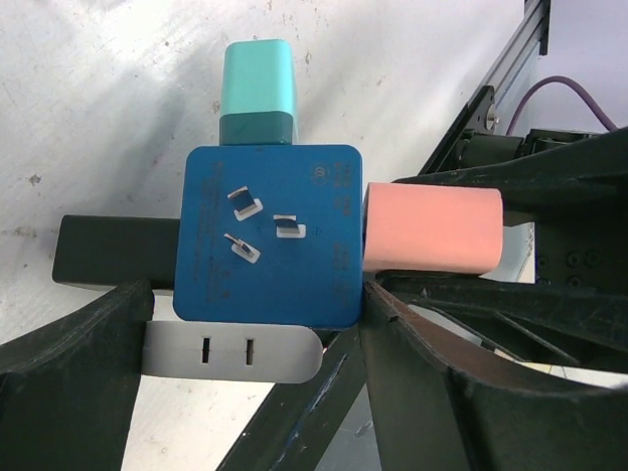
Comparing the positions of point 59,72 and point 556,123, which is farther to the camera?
point 556,123

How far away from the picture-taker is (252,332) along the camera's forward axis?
4.86 inches

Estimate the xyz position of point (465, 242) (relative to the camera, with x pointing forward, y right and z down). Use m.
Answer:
(0.144, 0.048, 0.002)

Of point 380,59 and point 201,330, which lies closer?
point 201,330

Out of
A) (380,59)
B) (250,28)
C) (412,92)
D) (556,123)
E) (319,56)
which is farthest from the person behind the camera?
(556,123)

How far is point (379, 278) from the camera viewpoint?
16.3cm

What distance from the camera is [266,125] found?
154 millimetres

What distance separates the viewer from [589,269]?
0.180 m

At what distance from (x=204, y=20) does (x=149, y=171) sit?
0.075 meters

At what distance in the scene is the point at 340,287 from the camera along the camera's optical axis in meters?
0.135

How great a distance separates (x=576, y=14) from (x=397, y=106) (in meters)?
0.422

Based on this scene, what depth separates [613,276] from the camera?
0.564ft

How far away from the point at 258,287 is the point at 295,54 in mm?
169

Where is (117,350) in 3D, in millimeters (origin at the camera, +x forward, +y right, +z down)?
(110, -52, 31)

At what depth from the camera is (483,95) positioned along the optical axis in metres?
0.510

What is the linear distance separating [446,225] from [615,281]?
0.247 feet

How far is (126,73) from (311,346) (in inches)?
5.33

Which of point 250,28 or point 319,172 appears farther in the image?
point 250,28

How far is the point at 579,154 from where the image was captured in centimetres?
15.2

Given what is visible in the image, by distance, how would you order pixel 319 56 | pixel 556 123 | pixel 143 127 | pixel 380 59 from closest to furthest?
pixel 143 127 < pixel 319 56 < pixel 380 59 < pixel 556 123

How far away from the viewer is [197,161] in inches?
5.83

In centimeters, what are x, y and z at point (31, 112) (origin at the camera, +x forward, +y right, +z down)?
(14.8, -10.3, -4.5)

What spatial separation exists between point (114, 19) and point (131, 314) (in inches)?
4.72
